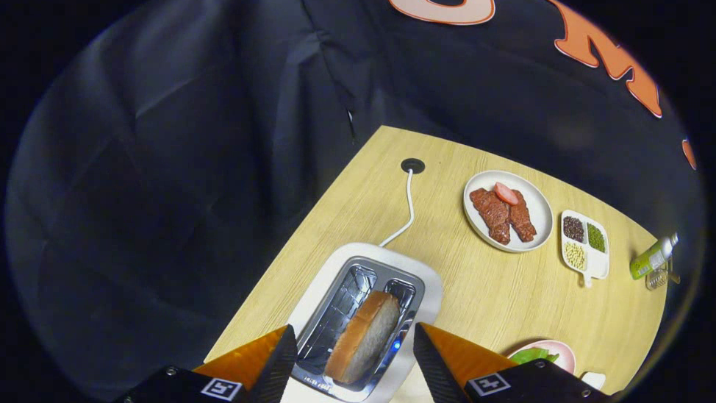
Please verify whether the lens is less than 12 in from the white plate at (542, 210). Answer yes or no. No.
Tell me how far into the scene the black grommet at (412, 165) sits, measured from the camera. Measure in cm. 54.8 cm.
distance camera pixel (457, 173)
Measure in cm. 52.1 cm.
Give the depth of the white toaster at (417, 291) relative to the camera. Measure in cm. 19.7 cm.
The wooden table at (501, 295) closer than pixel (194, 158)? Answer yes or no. Yes.
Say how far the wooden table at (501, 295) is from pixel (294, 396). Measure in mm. 350 mm.
